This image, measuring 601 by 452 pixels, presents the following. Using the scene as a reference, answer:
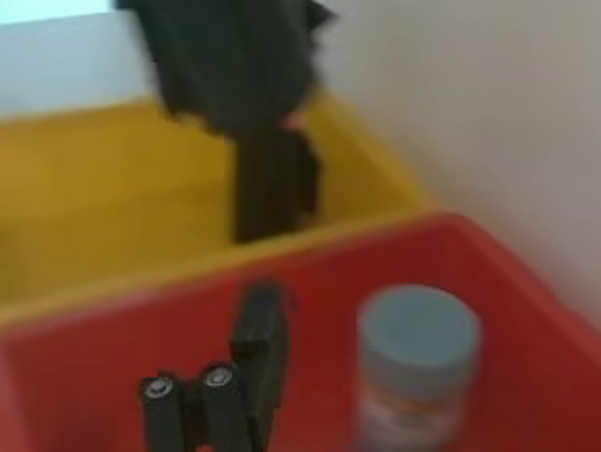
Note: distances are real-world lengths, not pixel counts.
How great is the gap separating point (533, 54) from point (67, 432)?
0.929ft

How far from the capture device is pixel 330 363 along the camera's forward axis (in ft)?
1.40

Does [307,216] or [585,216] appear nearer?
[585,216]

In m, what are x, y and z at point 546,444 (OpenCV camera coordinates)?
(0.117, 0.104, 0.385)

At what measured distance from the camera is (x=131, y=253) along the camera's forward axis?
50.0cm

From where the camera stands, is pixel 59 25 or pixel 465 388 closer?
pixel 465 388

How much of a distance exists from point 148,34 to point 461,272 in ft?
0.69

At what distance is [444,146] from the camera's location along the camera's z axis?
0.49 metres

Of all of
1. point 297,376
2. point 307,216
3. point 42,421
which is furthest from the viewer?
point 307,216

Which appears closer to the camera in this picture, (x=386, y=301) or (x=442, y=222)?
(x=386, y=301)

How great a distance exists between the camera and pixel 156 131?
526 mm

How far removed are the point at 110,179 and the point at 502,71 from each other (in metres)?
0.25

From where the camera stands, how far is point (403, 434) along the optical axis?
1.136ft

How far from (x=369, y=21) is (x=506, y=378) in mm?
260

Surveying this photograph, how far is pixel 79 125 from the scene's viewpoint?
1.653 feet

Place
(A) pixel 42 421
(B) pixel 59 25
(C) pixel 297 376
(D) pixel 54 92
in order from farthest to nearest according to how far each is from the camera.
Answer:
(B) pixel 59 25
(D) pixel 54 92
(C) pixel 297 376
(A) pixel 42 421

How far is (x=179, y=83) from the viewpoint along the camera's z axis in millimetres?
295

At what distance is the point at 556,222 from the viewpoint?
419 mm

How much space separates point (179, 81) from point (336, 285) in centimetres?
15.5

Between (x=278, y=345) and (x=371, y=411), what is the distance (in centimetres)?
19.5

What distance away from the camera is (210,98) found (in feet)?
0.94

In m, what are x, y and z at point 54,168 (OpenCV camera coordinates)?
(-0.145, -0.035, 0.514)

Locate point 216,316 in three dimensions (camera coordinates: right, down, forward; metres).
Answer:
(-0.037, 0.041, 0.390)
